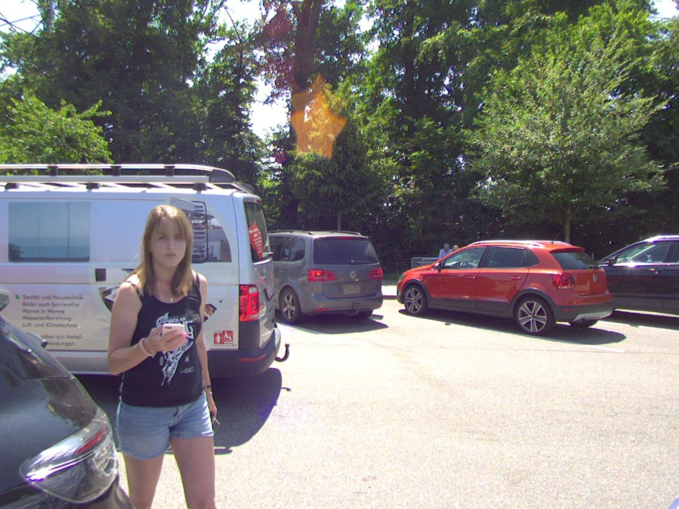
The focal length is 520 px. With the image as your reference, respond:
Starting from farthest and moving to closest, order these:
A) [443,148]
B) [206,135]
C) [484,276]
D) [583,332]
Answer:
[443,148]
[206,135]
[484,276]
[583,332]

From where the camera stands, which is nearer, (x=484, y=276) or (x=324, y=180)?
(x=484, y=276)

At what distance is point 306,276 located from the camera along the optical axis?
888 centimetres

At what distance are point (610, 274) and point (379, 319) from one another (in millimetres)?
3845

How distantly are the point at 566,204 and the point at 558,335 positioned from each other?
13.9 metres

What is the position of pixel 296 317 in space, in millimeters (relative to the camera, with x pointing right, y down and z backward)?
(-756, 1042, -8988)

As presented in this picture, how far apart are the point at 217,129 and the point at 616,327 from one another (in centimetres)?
2068

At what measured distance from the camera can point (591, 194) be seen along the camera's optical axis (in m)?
16.8

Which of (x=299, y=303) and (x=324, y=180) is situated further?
(x=324, y=180)

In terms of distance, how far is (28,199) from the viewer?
4.46m

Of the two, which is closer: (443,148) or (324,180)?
(324,180)

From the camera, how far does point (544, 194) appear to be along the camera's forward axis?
1826cm

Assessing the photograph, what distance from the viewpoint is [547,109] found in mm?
17881

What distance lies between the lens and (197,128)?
2752 centimetres

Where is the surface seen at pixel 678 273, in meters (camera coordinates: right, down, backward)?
(5.86, 0.30, -9.82)

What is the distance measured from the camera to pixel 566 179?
1926cm

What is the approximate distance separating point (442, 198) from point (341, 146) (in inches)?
335

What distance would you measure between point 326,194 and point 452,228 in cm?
890

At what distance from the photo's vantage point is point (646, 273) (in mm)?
10206

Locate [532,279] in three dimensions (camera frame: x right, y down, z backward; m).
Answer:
(3.08, 0.38, -8.80)

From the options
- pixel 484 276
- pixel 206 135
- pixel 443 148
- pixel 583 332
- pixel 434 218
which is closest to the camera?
pixel 583 332

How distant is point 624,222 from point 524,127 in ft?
21.3

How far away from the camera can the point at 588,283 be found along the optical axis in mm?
8565
